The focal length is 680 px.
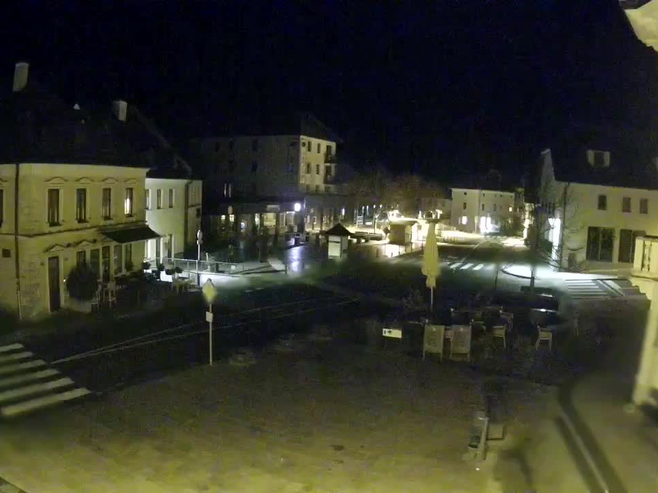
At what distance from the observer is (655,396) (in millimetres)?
13616

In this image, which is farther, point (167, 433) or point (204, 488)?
point (167, 433)

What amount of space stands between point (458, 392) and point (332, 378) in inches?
117

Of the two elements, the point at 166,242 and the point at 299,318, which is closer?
the point at 299,318

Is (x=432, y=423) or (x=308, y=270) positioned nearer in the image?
(x=432, y=423)

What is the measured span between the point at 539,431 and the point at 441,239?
4916 cm

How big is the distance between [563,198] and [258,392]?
98.1ft

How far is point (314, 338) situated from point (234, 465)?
953 centimetres

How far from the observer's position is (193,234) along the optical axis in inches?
1631

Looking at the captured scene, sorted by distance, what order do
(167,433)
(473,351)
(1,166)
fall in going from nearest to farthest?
(167,433), (473,351), (1,166)

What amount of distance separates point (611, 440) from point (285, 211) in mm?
45887

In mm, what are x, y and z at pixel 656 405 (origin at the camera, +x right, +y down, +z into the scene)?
(6317, 3062, 13409)

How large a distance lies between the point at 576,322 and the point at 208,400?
41.8ft

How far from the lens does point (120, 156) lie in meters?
28.3

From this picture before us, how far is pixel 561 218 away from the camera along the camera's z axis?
40607mm

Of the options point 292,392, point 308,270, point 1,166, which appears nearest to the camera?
point 292,392

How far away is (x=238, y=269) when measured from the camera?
35457mm

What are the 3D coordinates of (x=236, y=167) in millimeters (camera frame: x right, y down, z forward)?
(-8246, -7071, 60090)

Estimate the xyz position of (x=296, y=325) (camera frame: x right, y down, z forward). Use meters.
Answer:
(-1.11, 2.69, 22.94)

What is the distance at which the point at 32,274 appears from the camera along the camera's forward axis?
23.0 m

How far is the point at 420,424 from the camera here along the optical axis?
13.3 meters

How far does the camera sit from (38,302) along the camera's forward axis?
23236 mm

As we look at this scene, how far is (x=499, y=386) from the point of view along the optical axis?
1612 cm
